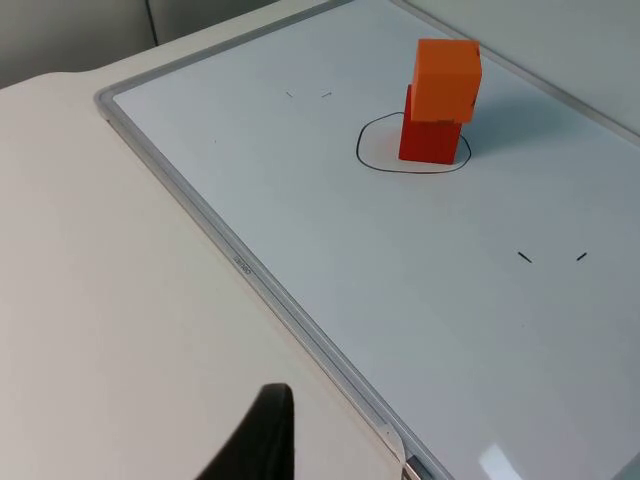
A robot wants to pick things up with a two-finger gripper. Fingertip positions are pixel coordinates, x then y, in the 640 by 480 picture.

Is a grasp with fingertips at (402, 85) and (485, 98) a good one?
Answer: Yes

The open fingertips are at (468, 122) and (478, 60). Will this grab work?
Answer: Yes

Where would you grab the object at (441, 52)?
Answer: [[400, 86], [487, 89]]

